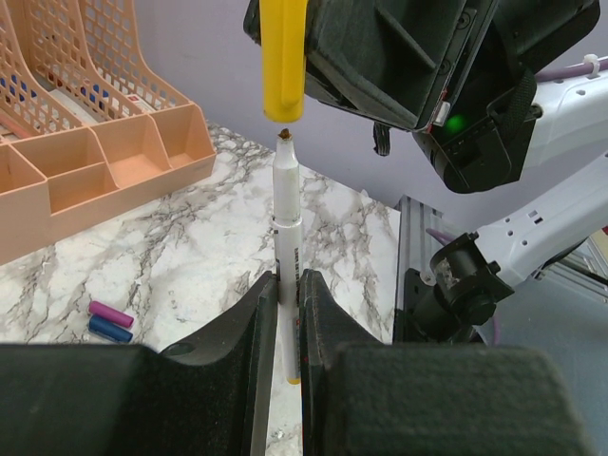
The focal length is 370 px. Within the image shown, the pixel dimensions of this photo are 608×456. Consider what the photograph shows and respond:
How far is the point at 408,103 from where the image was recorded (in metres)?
0.146

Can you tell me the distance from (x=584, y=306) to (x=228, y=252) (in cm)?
70.8

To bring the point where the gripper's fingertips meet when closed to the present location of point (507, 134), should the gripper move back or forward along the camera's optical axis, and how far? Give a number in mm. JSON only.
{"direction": "forward", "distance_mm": 105}

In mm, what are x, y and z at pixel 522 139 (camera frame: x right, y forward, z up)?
(151, 260, 66)

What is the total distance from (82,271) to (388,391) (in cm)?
43.4

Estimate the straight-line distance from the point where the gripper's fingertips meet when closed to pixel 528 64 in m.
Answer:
0.213

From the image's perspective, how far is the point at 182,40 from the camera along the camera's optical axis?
64.7 cm

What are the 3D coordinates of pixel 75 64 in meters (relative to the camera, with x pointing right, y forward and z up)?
(-0.322, 0.511, 0.234)

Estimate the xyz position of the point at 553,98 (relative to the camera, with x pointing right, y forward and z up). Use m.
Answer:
(0.175, 0.262, 0.096)

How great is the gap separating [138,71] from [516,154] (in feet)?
1.758

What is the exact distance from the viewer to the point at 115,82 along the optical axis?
2.008ft

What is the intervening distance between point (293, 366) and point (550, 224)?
0.349 m

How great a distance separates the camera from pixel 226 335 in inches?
3.26

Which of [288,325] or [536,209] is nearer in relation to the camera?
[288,325]

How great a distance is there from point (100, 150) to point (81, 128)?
2.9 cm

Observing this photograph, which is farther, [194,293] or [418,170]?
[418,170]

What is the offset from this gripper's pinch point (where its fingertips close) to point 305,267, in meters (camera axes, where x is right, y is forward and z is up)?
(0.004, 0.369, -0.029)

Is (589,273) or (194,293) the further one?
(589,273)

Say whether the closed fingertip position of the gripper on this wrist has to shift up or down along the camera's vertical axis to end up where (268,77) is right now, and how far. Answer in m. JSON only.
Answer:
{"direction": "up", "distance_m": 0.057}

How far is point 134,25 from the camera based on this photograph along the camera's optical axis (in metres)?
0.529

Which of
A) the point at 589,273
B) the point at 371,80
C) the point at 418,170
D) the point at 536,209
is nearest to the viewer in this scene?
the point at 371,80

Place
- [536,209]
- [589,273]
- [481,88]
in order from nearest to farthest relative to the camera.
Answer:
[481,88], [536,209], [589,273]

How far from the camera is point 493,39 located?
0.220 metres

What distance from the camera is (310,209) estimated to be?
61.5cm

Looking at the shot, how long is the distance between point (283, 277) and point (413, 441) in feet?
0.350

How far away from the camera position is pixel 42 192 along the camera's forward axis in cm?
34.6

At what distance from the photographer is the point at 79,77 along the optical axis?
1.717 ft
